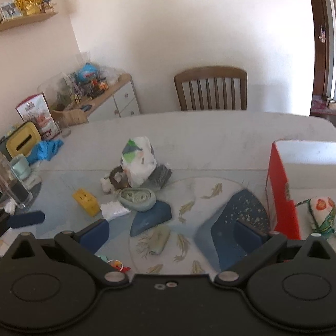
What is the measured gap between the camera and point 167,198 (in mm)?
375

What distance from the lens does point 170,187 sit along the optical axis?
0.396 meters

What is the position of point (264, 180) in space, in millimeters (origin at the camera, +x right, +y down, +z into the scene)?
(195, 23, 355)

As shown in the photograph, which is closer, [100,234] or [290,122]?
[100,234]

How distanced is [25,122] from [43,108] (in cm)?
10.5

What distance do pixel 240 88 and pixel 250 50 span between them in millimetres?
272

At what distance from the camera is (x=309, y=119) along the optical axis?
1.595 ft

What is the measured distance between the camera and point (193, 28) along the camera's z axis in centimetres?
94.6

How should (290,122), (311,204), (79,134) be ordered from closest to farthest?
1. (311,204)
2. (290,122)
3. (79,134)

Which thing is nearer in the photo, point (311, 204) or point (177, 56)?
point (311, 204)

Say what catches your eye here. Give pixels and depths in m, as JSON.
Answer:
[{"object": "crinkled plastic bag", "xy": [139, 160], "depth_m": 0.389}, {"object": "red cardboard box", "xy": [282, 196], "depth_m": 0.220}, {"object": "pale counter", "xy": [201, 134], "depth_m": 0.523}]

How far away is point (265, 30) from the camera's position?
83.4 cm

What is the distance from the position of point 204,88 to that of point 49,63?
1.016 m

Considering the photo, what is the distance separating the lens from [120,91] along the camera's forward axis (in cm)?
112.4

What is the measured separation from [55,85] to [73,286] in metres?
1.170

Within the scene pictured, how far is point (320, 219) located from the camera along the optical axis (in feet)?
0.716

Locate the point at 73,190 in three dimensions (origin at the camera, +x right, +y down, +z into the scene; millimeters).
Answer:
(-246, 56, 457)

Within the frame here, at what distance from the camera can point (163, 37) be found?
1.020m
